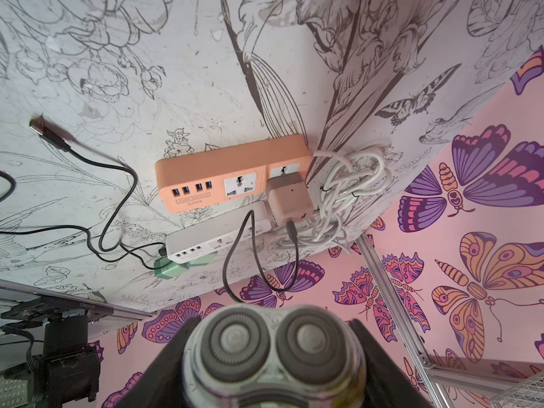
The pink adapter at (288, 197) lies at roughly ten inches from the camera.
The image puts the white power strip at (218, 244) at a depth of fourteen inches.
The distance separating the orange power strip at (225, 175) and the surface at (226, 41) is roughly four inches.
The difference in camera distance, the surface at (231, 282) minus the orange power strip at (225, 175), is nineteen inches.
